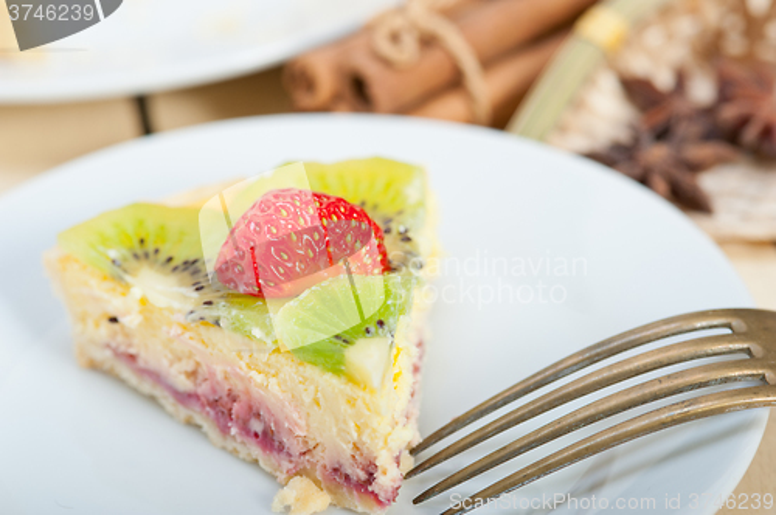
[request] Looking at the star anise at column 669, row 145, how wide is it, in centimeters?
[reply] 2.4 cm
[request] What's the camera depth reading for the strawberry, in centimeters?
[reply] 15.9 cm
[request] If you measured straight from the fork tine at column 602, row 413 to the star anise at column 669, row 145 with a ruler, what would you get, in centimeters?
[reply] 10.4 cm
